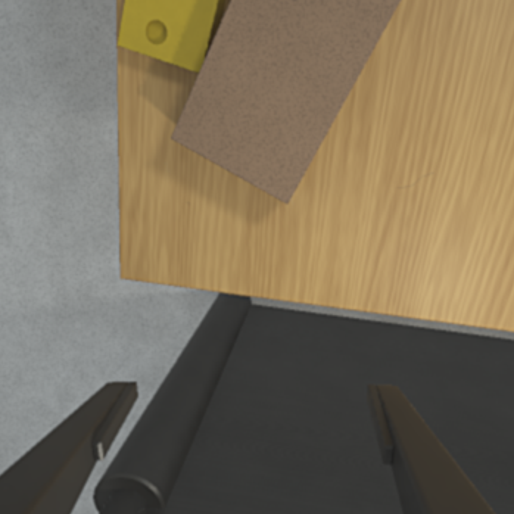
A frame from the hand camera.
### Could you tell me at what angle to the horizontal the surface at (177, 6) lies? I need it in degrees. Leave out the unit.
0

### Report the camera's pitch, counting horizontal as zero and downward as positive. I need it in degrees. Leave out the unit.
71

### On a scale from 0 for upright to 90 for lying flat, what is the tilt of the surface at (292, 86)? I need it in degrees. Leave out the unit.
90

